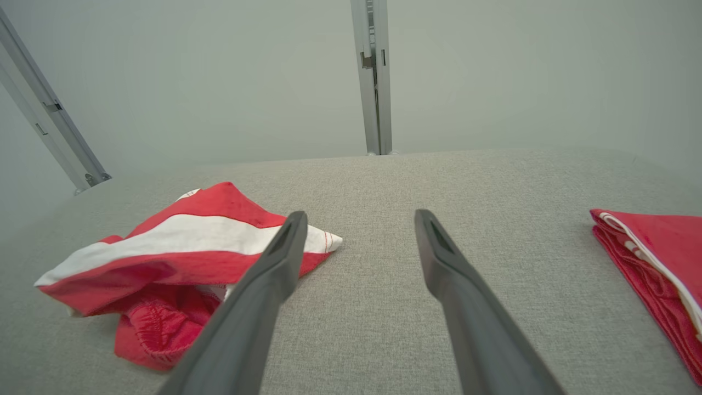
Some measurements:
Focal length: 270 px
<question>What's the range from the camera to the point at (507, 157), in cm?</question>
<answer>roughly 42.0 centimeters</answer>
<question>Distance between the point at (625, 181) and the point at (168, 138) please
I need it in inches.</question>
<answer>roughly 42.7 inches</answer>
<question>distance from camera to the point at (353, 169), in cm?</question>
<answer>roughly 44.0 centimeters</answer>
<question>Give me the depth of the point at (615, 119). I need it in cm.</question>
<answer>roughly 62.2 centimeters</answer>
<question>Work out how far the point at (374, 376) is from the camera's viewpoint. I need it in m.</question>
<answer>roughly 0.187 meters</answer>
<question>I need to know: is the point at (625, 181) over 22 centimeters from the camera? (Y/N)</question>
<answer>Y</answer>
